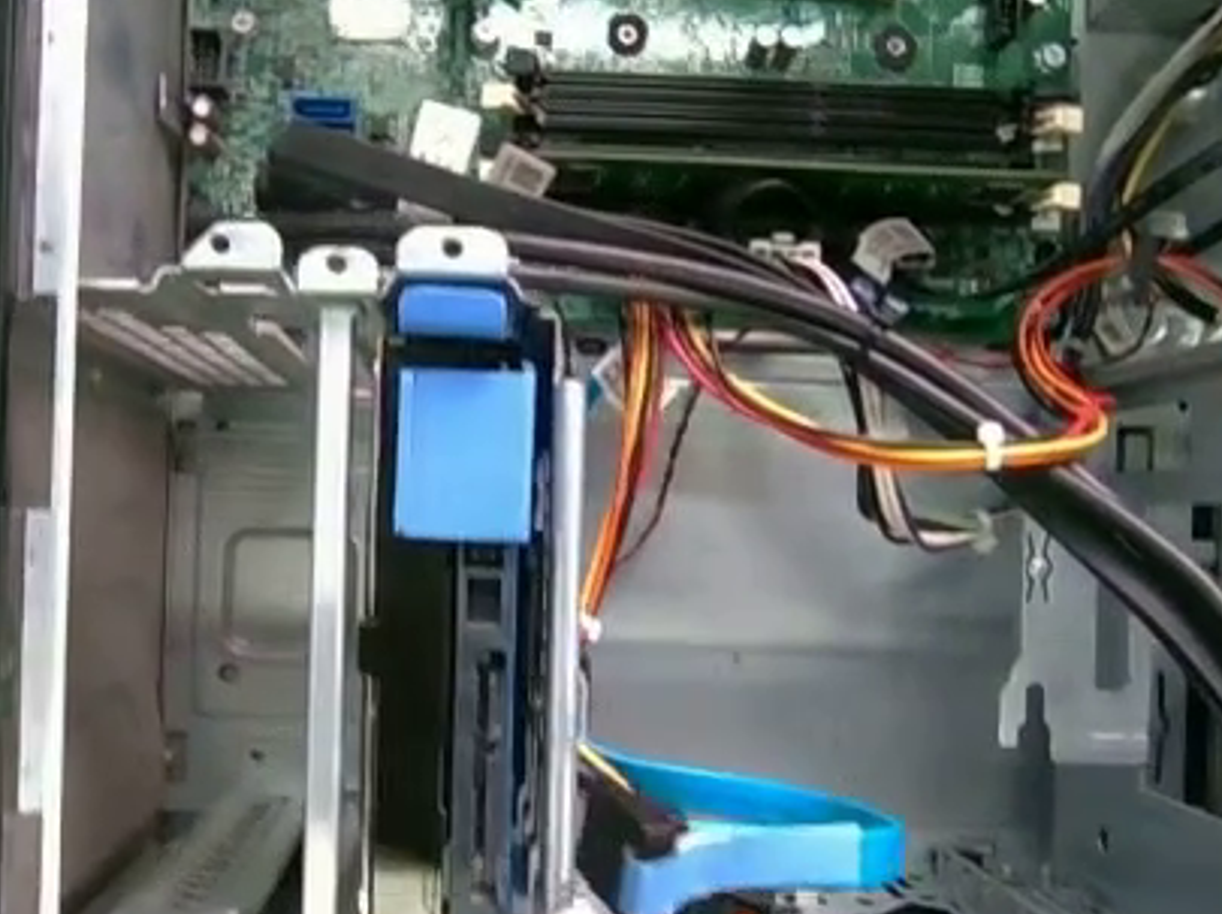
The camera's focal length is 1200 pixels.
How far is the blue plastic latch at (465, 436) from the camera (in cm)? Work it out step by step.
Real size ~ 2.7 cm
Endpoints: (462, 542), (468, 371)
Apparent size = sqrt((468 - 462)**2 + (542 - 371)**2) = 171 px
Depth = focal length * real size / apparent size = 1200 * 2.7 / 171 = 18.9 cm
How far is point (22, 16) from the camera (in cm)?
17.1
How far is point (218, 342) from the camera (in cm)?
24.4
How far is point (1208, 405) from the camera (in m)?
0.268
